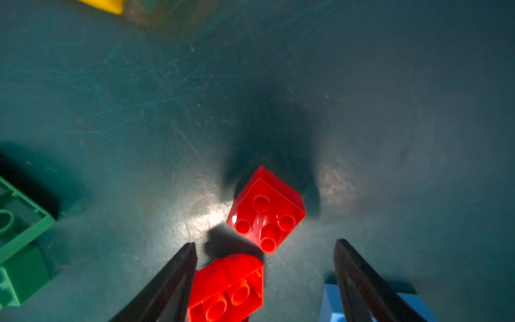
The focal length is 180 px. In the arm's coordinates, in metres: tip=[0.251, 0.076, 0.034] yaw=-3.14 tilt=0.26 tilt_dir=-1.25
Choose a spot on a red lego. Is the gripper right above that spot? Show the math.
Red lego: pixel (267, 212)
Going straight down, the gripper lands at: (255, 248)
Offset right in the image ≈ 0.006 m
Offset up in the image ≈ 0.020 m
Image right, in the arm's axes = (cos(yaw), sin(yaw)) = (cos(-3.14), sin(-3.14)) = (-1.000, -0.002)
Image up, in the arm's axes = (-sin(yaw), cos(yaw)) = (0.002, -1.000)
Move = offset right × image right + offset up × image up = 0.006 × (-1.000, -0.002) + 0.020 × (0.002, -1.000) = (-0.006, -0.020) m
Goal = tip + move = (0.251, 0.076) + (-0.006, -0.020) = (0.245, 0.056) m
Length of the move = √((-0.006)² + (-0.020)²) = 0.021 m
Lined up (within 0.02 m)? 0.021 ≥ 0.02, so no
